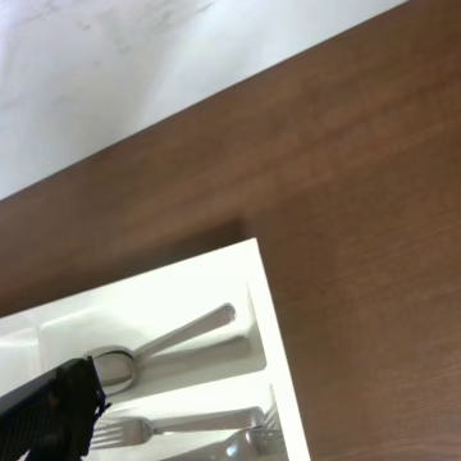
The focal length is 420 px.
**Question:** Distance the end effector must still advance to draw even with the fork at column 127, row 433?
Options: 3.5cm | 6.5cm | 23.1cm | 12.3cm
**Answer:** 23.1cm

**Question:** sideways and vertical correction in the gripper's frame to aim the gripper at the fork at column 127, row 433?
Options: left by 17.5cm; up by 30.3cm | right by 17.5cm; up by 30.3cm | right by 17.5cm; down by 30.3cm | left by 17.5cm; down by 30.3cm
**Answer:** left by 17.5cm; down by 30.3cm

